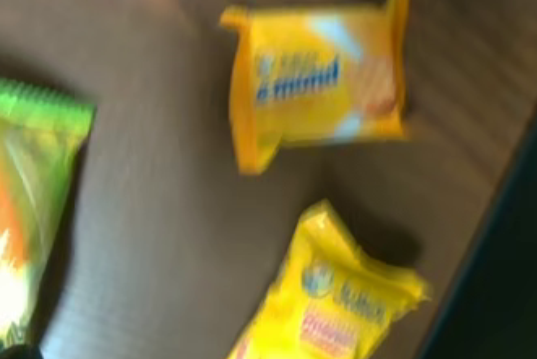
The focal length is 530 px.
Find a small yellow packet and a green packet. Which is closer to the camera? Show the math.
Small yellow packet: at (320, 69), depth ~ 20.2 cm
Green packet: at (7, 129), depth ~ 17.9 cm
Compare the depths: 17.9 < 20.2
Closer: green packet
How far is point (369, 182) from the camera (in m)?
0.24
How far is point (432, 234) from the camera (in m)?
0.25
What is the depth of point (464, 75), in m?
0.24
